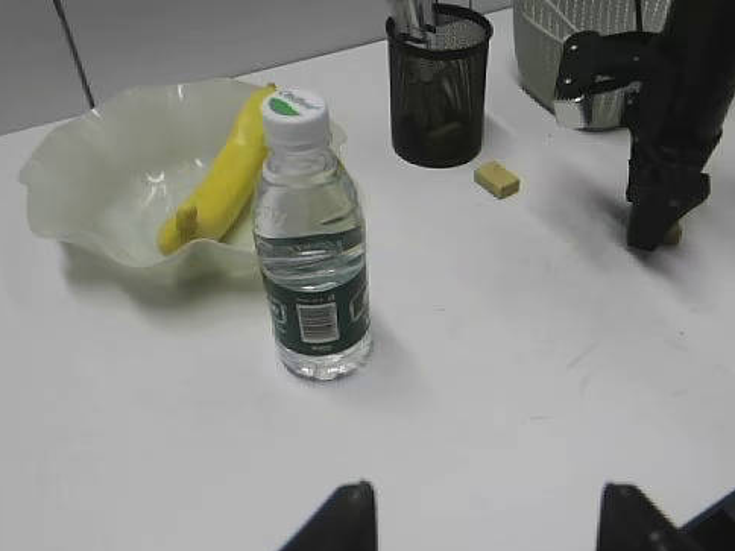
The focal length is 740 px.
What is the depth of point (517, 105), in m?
0.689
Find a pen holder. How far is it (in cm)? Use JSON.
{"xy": [436, 76], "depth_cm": 56.1}
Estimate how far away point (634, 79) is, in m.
0.471
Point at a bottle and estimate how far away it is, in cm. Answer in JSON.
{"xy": [309, 223], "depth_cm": 37.2}
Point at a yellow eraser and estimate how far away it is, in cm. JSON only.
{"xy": [494, 178], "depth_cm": 59.0}
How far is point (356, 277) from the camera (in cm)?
41.1
